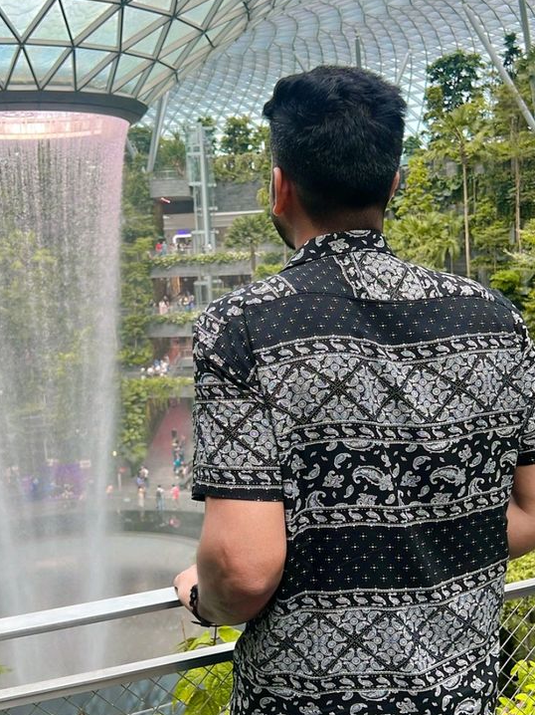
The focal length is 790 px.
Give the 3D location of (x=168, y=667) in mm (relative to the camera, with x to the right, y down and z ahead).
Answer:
(-251, 786, 1981)

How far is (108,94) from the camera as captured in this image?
2753 cm

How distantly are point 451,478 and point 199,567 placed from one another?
0.49 metres

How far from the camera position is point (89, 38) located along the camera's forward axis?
24722 mm

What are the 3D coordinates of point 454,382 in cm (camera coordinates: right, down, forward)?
(34, 5, 144)

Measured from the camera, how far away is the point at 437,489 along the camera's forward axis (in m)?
1.43

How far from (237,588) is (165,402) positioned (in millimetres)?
33600

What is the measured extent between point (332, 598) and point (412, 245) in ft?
109

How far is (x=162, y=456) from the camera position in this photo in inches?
1310

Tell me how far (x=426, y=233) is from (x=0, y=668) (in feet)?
80.0

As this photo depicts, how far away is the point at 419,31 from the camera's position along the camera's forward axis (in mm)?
50455

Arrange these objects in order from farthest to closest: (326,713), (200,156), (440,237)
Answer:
(200,156), (440,237), (326,713)

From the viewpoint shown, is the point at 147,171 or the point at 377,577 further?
the point at 147,171

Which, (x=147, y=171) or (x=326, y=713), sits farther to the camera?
(x=147, y=171)

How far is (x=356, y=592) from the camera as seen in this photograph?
4.53ft

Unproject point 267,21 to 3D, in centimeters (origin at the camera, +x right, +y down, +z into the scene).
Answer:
(-3, -1884, 4439)

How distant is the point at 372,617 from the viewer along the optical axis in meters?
1.38

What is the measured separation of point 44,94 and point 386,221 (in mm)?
16115

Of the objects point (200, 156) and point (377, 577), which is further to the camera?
point (200, 156)

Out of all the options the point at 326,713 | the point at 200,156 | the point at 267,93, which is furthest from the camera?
the point at 267,93

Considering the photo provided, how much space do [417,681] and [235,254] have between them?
1454 inches

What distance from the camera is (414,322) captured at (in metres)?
1.44

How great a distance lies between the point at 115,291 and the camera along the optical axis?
115 feet
